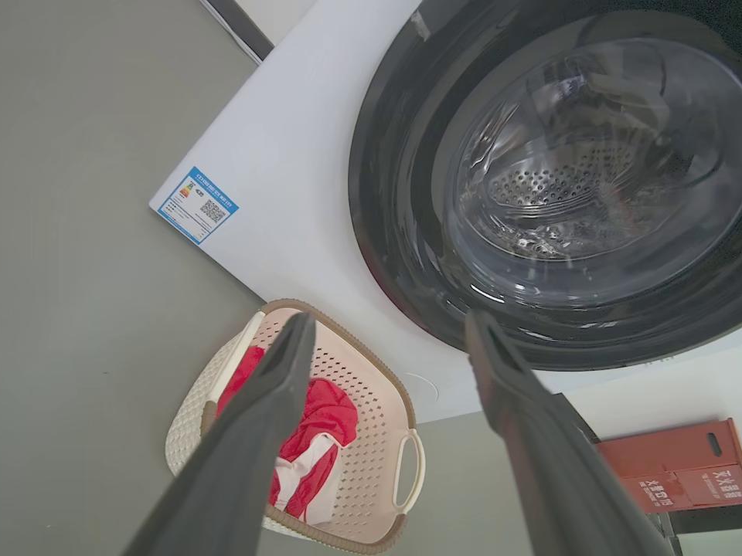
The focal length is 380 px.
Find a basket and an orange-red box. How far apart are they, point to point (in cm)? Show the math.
Basket: pixel (369, 387), depth ≈ 59.3 cm
Orange-red box: pixel (675, 463), depth ≈ 137.4 cm
Gap across the image ≈ 123.9 cm
Depth gap = 137.4 - 59.3 = 78.1 cm
Distance = sqrt(gap across the image^2 + depth gap^2) = sqrt(123.9^2 + 78.1^2) = 146.5 cm
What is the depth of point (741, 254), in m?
0.39
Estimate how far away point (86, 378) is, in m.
0.41
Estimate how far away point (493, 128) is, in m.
0.39
